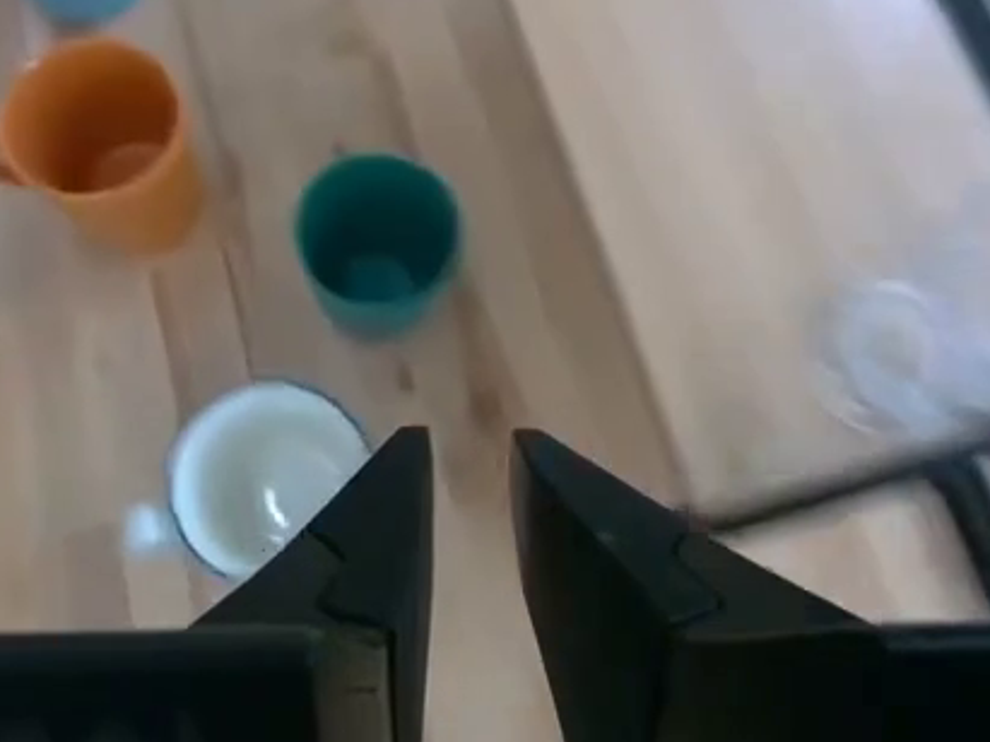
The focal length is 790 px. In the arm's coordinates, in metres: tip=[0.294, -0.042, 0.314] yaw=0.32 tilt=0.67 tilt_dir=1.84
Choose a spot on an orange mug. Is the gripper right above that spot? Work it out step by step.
Orange mug: pixel (85, 138)
Spot straight below the gripper: (411, 545)
Gap right in the image ≈ -0.187 m
Gap up in the image ≈ 0.218 m
Image right, in the arm's axes = (cos(yaw), sin(yaw)) = (cos(0.32), sin(0.32)) = (0.949, 0.315)
Image up, in the arm's axes = (-sin(yaw), cos(yaw)) = (-0.315, 0.949)
Move = gap right · image right + gap up · image up = -0.187 · (0.949, 0.315) + 0.218 · (-0.315, 0.949) = (-0.246, 0.148) m
New position = tip + move = (0.294, -0.042) + (-0.246, 0.148) = (0.048, 0.106) m
Distance to move = √((-0.246)² + 0.148²) = 0.287 m
Lined up (within 0.02 m)? 0.287 ≥ 0.02, so no
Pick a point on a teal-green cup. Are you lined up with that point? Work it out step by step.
Teal-green cup: pixel (379, 220)
Spot straight below the gripper: (411, 545)
Gap right in the image ≈ -0.020 m
Gap up in the image ≈ 0.168 m
Image right, in the arm's axes = (cos(yaw), sin(yaw)) = (cos(0.32), sin(0.32)) = (0.949, 0.315)
Image up, in the arm's axes = (-sin(yaw), cos(yaw)) = (-0.315, 0.949)
Move = gap right · image right + gap up · image up = -0.020 · (0.949, 0.315) + 0.168 · (-0.315, 0.949) = (-0.072, 0.153) m
New position = tip + move = (0.294, -0.042) + (-0.072, 0.153) = (0.222, 0.111) m
Distance to move = √((-0.072)² + 0.153²) = 0.169 m
Lined up (within 0.02 m)? 0.169 ≥ 0.02, so no
